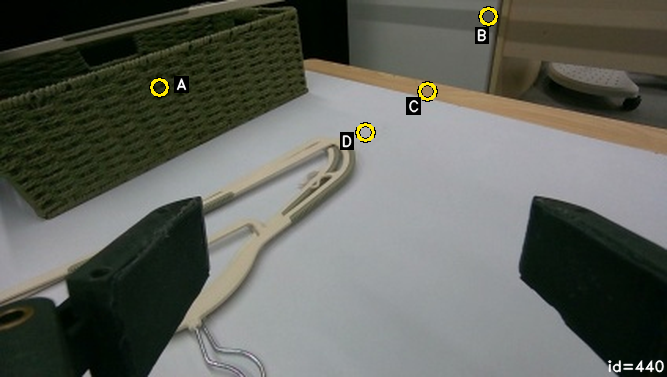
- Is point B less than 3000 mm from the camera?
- yes
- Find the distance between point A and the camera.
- 382 mm
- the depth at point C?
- 520 mm
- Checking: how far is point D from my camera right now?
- 416 mm
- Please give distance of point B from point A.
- 1311 mm
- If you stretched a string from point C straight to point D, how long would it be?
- 167 mm
